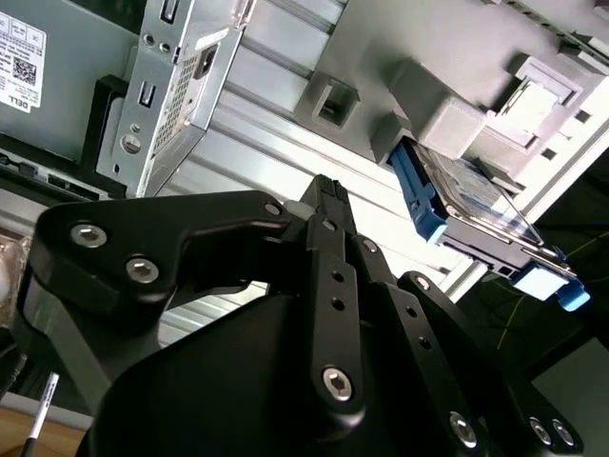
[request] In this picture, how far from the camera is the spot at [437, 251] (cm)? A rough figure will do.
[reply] roughly 42 cm
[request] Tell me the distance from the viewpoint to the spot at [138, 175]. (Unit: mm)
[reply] roughly 188 mm
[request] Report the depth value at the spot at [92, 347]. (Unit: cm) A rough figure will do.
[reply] roughly 7 cm
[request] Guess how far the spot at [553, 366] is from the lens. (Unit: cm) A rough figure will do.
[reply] roughly 170 cm
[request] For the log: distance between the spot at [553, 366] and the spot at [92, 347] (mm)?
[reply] roughly 2104 mm
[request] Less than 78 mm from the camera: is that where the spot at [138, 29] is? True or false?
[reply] false
